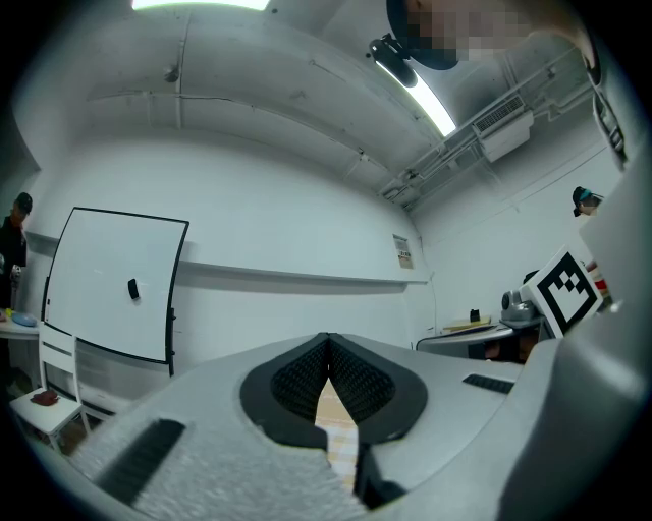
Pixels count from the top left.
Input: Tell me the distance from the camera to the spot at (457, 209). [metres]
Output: 2.03 metres
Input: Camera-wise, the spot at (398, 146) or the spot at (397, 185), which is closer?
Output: the spot at (398, 146)
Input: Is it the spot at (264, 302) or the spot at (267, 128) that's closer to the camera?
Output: the spot at (264, 302)
